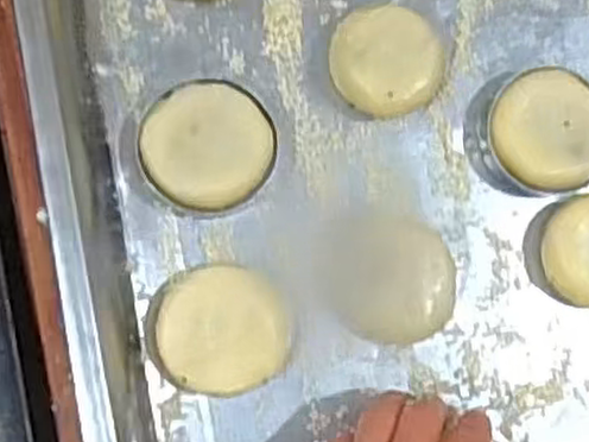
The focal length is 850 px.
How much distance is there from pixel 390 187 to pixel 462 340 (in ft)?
0.275

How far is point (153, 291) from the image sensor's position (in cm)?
40.4

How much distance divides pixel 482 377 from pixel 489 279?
0.048 m

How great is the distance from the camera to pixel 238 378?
16.06 inches

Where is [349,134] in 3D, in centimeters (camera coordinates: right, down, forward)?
(2.8, -4.3, 41.8)

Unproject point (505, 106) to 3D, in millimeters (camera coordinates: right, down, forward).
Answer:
(106, -58, 417)

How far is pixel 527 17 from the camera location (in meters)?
0.434

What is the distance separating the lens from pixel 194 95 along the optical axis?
16.36 inches

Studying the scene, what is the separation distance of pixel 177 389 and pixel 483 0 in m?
0.247

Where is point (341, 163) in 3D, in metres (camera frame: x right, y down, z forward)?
(0.024, -0.029, 0.418)

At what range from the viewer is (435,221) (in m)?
0.418

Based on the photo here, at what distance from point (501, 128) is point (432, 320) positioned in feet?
0.332

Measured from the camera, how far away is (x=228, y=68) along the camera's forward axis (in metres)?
0.419

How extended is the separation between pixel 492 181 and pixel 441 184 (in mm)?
26

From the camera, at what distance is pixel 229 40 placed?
42.0cm

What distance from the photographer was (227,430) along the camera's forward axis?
40.4 cm

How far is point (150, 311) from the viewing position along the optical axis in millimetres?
402

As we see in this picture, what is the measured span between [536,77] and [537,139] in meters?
0.031
